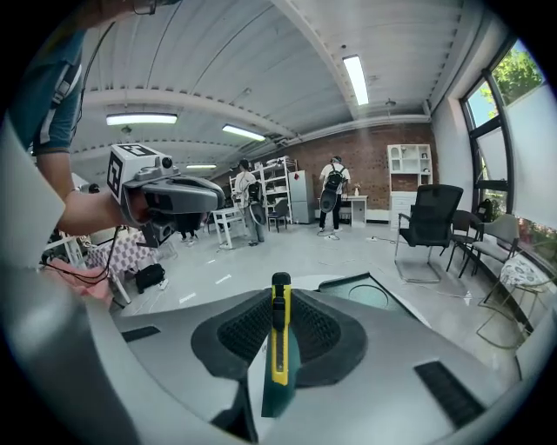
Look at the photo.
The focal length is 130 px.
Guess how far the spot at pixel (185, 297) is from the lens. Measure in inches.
58.9 in
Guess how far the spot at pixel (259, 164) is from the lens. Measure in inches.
207.8 in
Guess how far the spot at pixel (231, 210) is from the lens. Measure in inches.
122.6 in
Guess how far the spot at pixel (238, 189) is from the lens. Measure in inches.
112.6 in
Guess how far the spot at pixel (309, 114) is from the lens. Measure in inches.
127.4 in
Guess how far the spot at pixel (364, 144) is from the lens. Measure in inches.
132.9 in
